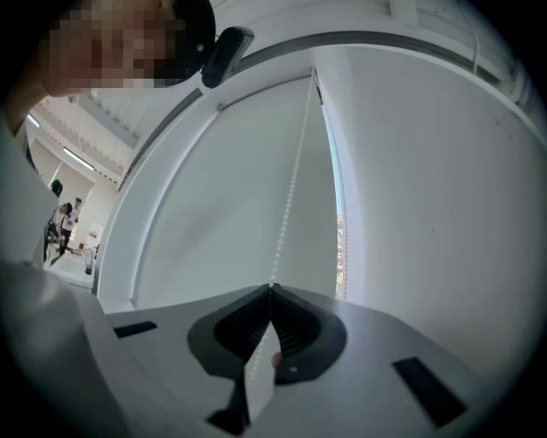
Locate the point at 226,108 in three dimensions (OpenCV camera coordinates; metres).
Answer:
(-0.361, -0.850, 0.766)

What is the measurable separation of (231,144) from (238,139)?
34 millimetres

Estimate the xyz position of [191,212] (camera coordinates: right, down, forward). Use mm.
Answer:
(-248, -23, 345)

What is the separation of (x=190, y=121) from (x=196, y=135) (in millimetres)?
101

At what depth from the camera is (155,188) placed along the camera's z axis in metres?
0.494

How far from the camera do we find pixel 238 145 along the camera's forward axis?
1.319 feet

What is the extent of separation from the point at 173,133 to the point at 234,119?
36.8cm

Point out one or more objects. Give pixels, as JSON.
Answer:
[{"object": "bead chain", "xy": [288, 204]}]

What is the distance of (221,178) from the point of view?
0.349 metres

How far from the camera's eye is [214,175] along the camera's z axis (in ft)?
1.209

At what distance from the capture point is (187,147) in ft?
2.065

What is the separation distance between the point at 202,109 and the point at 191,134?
0.835 feet

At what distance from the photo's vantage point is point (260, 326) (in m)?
0.084

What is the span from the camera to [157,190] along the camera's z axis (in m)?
0.501

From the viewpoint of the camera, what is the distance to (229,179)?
33.5cm
